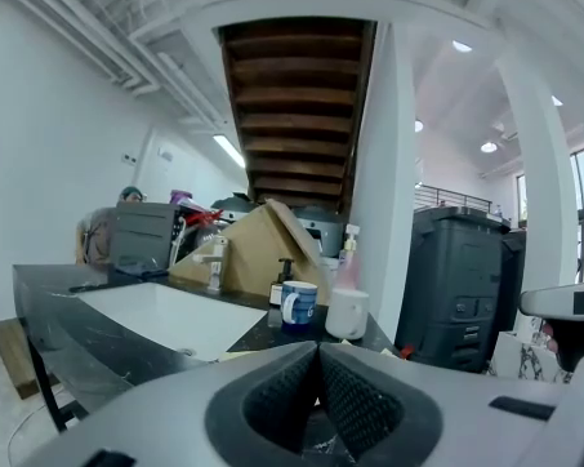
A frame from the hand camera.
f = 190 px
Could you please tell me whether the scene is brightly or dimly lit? Fairly brightly lit
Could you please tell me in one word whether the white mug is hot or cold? Unknown
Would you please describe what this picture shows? A wide-angle view from a gripper shows a black counter with a white sink, two mugs and pump bottles, with dark bins and the underside of a wooden staircase in the background.
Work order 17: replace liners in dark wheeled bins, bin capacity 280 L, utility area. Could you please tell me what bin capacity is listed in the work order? 280 L
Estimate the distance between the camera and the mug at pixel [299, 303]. 37 cm
